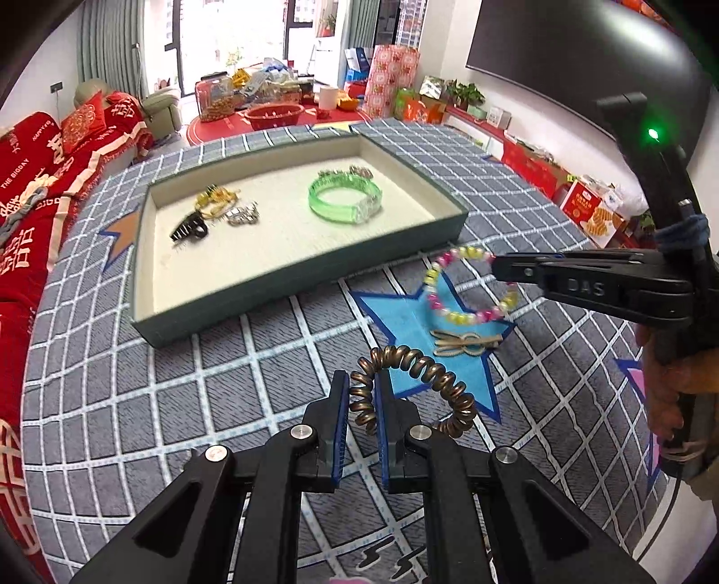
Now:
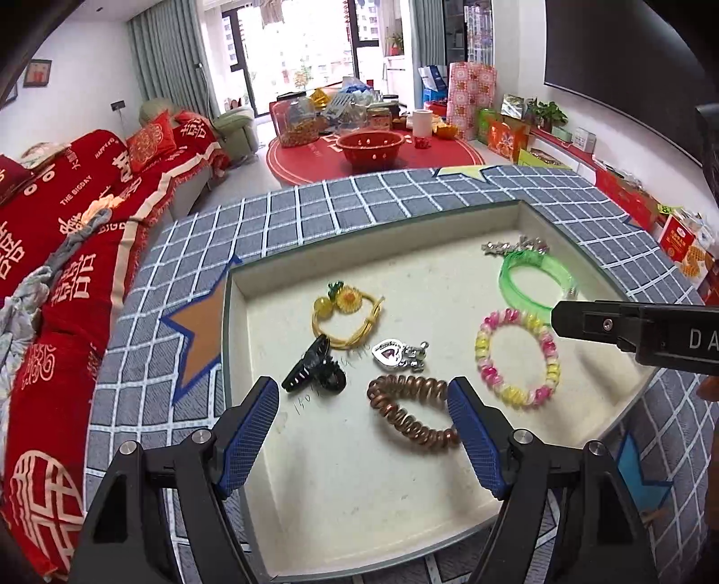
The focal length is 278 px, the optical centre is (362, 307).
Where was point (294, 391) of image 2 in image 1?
[177, 242]
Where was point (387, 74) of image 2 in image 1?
[315, 55]
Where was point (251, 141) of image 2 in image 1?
[175, 120]
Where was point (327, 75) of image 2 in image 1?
[258, 55]
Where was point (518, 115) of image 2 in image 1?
[436, 95]
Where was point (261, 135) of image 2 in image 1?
[185, 114]
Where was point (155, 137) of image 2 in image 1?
[88, 118]
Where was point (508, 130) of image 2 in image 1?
[422, 108]
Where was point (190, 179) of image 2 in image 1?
[117, 157]
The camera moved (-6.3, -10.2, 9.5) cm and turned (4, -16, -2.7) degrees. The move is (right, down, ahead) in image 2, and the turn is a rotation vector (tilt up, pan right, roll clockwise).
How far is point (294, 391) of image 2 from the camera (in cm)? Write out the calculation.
Match in image 1: (177, 242)
Lens distortion: too large to triangulate
Depth by eye ≈ 16.4 cm
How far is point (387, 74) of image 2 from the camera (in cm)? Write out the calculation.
Match in image 1: (315, 55)
Lens distortion: too large to triangulate
Depth by eye ≈ 311.8 cm
